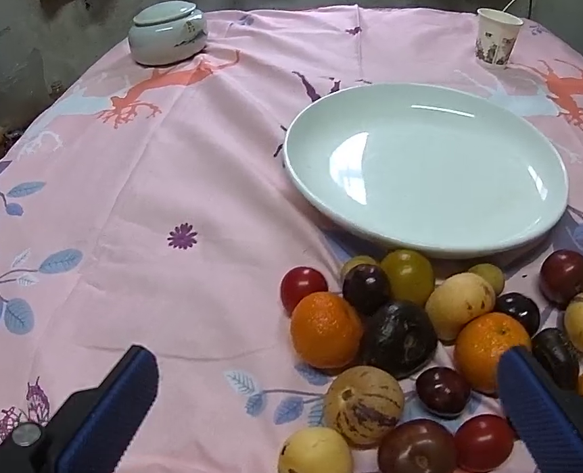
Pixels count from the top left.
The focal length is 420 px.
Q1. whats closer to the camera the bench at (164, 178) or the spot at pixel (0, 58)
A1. The bench at (164, 178)

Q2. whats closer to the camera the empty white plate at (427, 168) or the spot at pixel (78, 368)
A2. The spot at pixel (78, 368)

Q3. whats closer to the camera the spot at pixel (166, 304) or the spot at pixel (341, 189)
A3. The spot at pixel (166, 304)

